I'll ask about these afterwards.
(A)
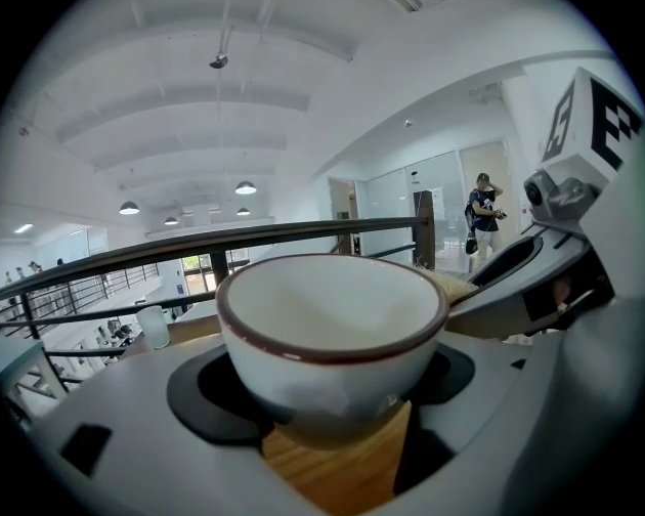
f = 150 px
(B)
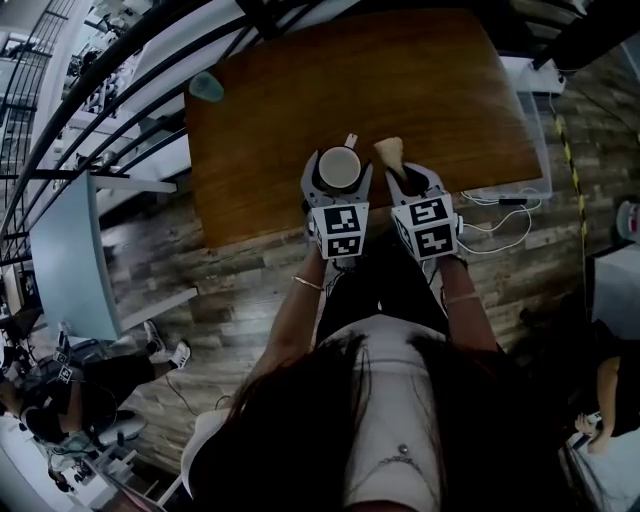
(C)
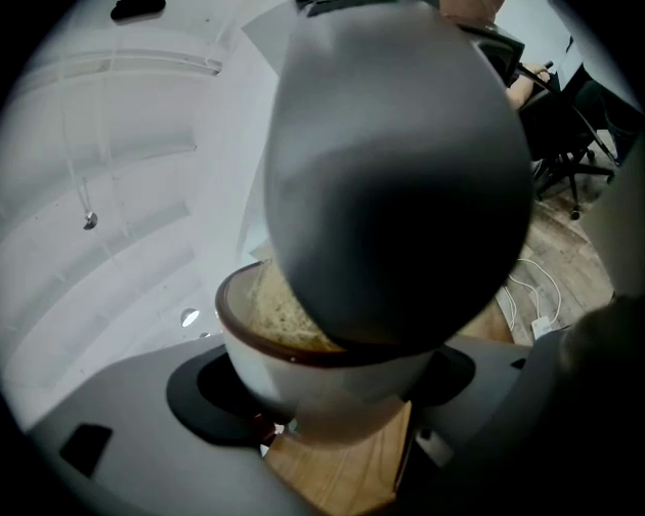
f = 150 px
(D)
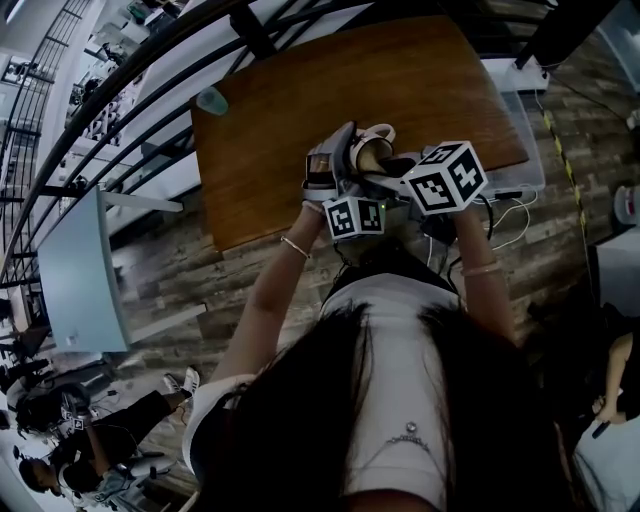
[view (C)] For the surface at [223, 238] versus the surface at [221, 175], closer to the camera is the surface at [221, 175].
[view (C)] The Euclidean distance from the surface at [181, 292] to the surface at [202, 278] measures 0.69m.
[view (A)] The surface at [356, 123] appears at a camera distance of 1.71m.
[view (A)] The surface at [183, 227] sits 4.40m from the camera.
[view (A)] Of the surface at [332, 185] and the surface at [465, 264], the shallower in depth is the surface at [465, 264].
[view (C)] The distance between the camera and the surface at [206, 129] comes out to 1.54m.
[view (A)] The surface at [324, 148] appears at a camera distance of 2.45m.
